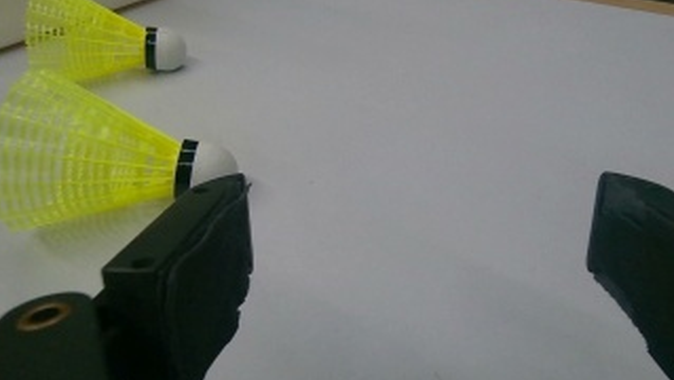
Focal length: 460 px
d(the spot at (368, 55), the spot at (292, 68)) (mm) = 53
the spot at (512, 288) / the spot at (115, 317) distance (mm) = 137
sensor-to-spot at (512, 288) distance (mm) = 163
